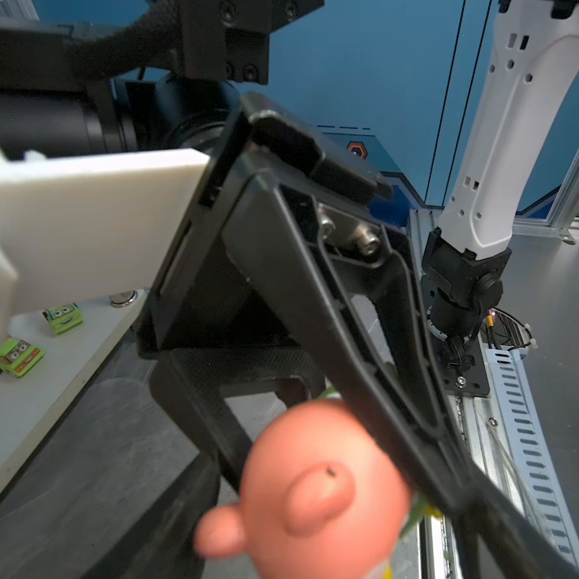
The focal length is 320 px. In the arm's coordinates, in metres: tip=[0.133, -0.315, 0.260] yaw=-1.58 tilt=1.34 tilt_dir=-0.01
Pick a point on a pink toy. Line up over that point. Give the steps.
Pink toy: pixel (316, 519)
Where the gripper would land: (329, 471)
Offset right in the image ≈ -0.002 m
Offset up in the image ≈ -0.020 m
Image right, in the arm's axes = (cos(yaw), sin(yaw)) = (cos(-1.58), sin(-1.58)) = (-0.009, -1.000)
Image up, in the arm's axes = (-sin(yaw), cos(yaw)) = (1.000, -0.009)
Move = offset right × image right + offset up × image up = -0.002 × (-0.009, -1.000) + (-0.020) × (1.000, -0.009) = (-0.020, 0.002) m
Target = tip + move = (0.133, -0.315) + (-0.020, 0.002) = (0.113, -0.313) m
Length of the move = √((-0.020)² + 0.002²) = 0.02010 m
Lined up already (within 0.02 m)? 0.02010 ≥ 0.02, so no
